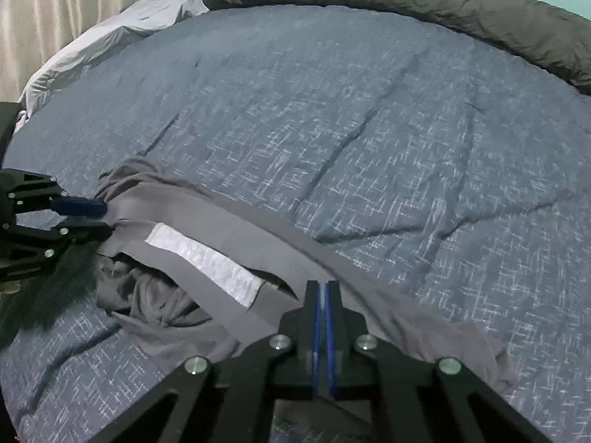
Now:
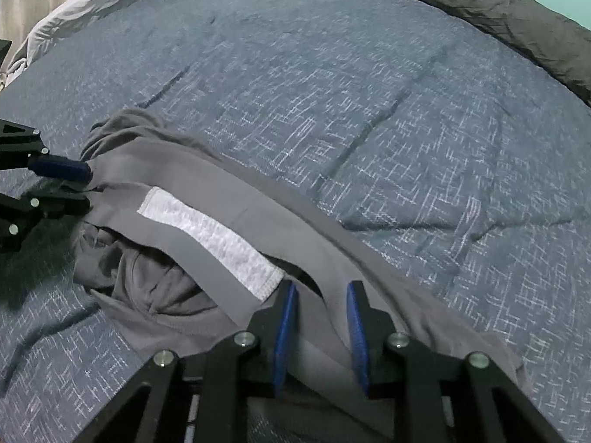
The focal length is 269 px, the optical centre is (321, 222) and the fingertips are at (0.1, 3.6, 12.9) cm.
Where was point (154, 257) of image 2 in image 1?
[163, 280]
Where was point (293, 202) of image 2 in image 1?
[273, 225]
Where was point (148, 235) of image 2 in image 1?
[152, 259]
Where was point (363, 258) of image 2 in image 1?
[334, 266]
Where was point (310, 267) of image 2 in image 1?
[287, 276]
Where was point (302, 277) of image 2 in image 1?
[281, 285]
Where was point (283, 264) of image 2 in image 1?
[265, 275]
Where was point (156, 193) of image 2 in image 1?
[160, 228]
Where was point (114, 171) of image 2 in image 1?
[124, 212]
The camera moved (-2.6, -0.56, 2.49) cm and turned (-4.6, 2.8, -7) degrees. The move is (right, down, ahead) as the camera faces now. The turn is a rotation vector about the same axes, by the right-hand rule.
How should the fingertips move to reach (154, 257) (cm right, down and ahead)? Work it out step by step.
Same point in image 1: (163, 280)
Lens distortion: too large to triangulate
Estimated depth: about 12.8 cm
Right of the camera: about -9.4 cm
Down from the camera: about 2.0 cm
Offset = (right, down, depth) - fingertips = (-9.4, 2.0, 12.8) - (0.1, 3.6, 12.9) = (-9.5, -1.6, -0.1) cm
If I closed now, would that point be between the fingertips? no
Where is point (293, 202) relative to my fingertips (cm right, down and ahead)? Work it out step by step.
Same point in image 1: (273, 225)
Lens distortion: small
With the camera's turn undone = (273, 225) rotated by (4.6, -2.8, 7) degrees = (260, 197)
Shift in x = 260 - 293 = -33 px
Pixels from centre = 260 - 321 = -61 px
Depth = (focal length * move right - pixels from centre * move ahead) / shift = (269 * (-2.6) - (-61) * 2.49) / (-33) = (-699.4 - (-151.89)) / (-33) = -547.51 / (-33) = 16.6 cm
Right of the camera = (x - centre x) * depth / focal length = (293 - 321) * 16.6 / 269 = -1.7 cm
Down from the camera = (y - centre y) * depth / focal length = (202 - 222) * 16.6 / 269 = -1.2 cm
Offset = (right, down, depth) - fingertips = (-1.7, -1.2, 16.6) - (0.1, 3.6, 12.9) = (-1.8, -4.8, 3.7) cm
If I closed now, would that point be between the fingertips? no
